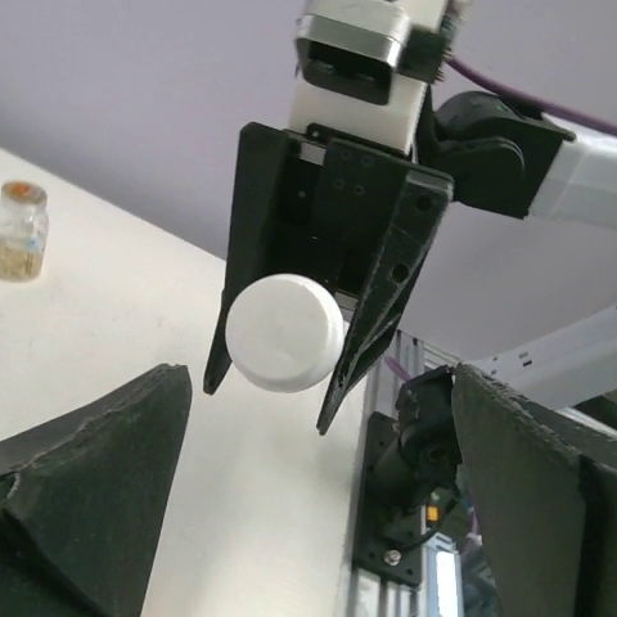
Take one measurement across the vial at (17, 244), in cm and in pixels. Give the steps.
Real size: about 10.1 cm
Opposite edges: (13, 279), (25, 182)
Size in pixels = sqrt((25 - 13)^2 + (279 - 182)^2) = 98 px
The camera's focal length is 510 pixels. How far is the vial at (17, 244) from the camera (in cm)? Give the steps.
Distance = focal length * real size / size in pixels = 510 * 10.1 / 98 = 52.6 cm
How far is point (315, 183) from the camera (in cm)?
25.0
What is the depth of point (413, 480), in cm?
47.7
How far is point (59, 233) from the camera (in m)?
0.61
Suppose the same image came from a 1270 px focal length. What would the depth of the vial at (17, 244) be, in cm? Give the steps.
Distance = focal length * real size / size in pixels = 1270 * 10.1 / 98 = 130.9 cm
